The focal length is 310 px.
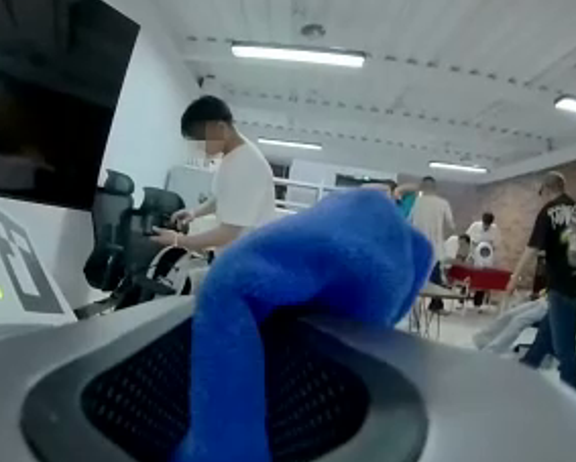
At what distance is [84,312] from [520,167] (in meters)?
6.378

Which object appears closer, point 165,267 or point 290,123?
point 165,267

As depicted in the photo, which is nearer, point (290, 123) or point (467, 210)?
point (290, 123)

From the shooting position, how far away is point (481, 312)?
455.6 cm

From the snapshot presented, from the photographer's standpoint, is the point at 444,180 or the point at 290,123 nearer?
the point at 290,123

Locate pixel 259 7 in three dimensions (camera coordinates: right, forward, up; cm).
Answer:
(-20.1, 228.5, 199.9)

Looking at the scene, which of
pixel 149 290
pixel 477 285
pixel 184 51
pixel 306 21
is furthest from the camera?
pixel 477 285

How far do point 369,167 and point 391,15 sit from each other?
2794 millimetres

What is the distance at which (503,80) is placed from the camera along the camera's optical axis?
2.985 meters

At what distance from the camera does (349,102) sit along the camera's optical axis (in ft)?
13.792

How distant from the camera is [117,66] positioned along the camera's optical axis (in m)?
0.842

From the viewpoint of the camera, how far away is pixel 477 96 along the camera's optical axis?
11.184ft

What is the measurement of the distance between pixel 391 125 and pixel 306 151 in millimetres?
1387

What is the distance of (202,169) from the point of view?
3392 millimetres

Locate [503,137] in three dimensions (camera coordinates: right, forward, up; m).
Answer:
(3.528, 4.427, 1.303)

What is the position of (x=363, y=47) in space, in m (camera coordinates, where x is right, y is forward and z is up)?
(0.839, 2.788, 1.824)

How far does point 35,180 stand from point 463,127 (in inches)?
207.33

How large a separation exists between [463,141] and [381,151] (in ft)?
4.242

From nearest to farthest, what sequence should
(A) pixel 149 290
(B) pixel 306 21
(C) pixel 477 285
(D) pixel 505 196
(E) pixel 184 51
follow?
(A) pixel 149 290 < (B) pixel 306 21 < (E) pixel 184 51 < (C) pixel 477 285 < (D) pixel 505 196

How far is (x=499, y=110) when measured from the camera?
12.141 ft

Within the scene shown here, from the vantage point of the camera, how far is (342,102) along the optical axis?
4227 mm

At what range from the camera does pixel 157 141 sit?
9.429ft

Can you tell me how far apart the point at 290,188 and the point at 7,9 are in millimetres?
4520
